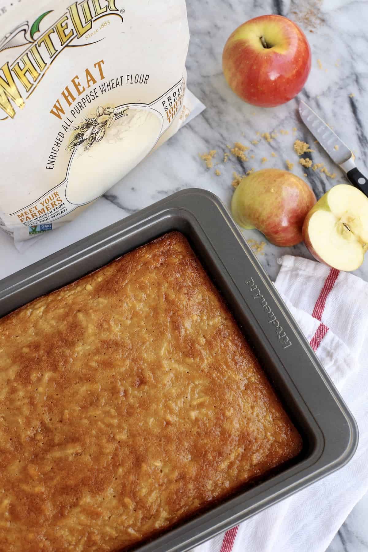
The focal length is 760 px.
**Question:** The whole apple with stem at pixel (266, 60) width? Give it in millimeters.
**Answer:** I'd say 80 millimetres.

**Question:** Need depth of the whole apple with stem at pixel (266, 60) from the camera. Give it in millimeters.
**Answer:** That's 639 millimetres.

